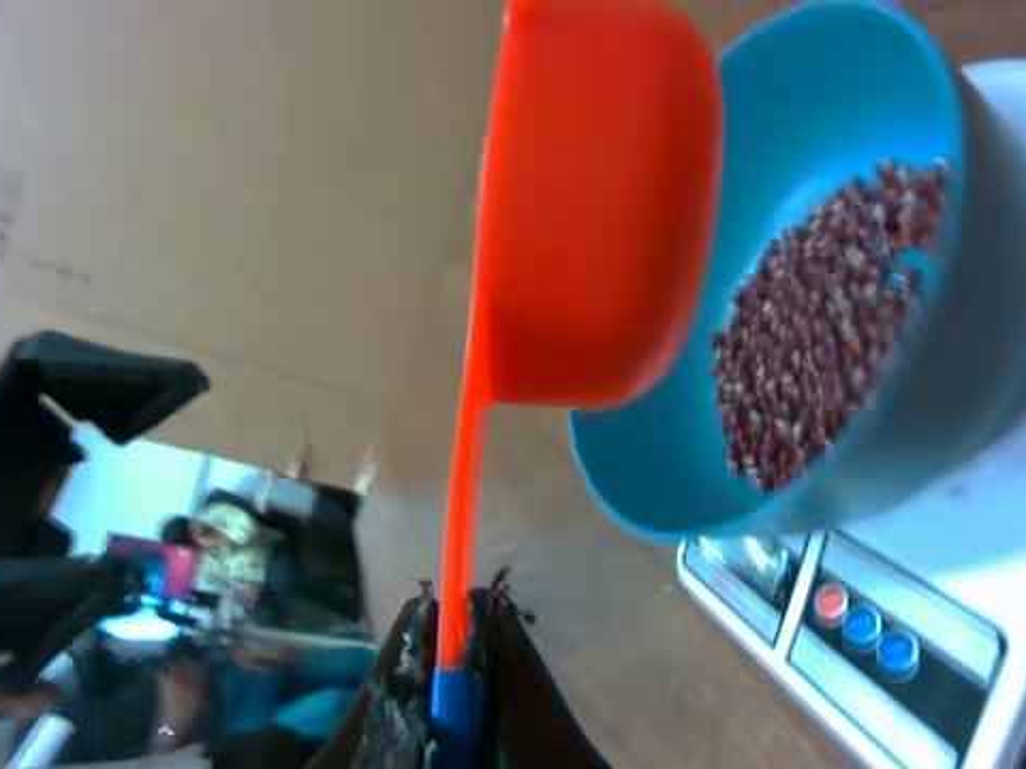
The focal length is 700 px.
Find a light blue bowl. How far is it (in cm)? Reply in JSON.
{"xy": [851, 97], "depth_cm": 23.1}
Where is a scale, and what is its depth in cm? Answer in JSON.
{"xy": [913, 616], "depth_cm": 21.2}
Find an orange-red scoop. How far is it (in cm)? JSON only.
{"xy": [603, 127], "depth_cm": 8.7}
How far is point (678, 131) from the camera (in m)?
0.09
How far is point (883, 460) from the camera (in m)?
0.16
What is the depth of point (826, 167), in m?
0.26
